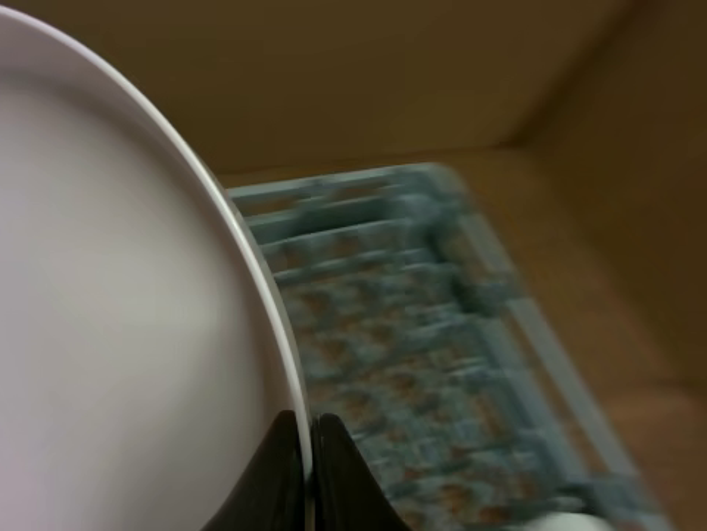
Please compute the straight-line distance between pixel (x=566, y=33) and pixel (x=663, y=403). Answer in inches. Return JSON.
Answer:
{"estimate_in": 18.1}
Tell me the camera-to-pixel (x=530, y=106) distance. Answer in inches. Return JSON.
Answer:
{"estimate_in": 27.8}
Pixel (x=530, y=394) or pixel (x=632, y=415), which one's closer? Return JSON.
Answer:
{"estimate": "pixel (x=530, y=394)"}
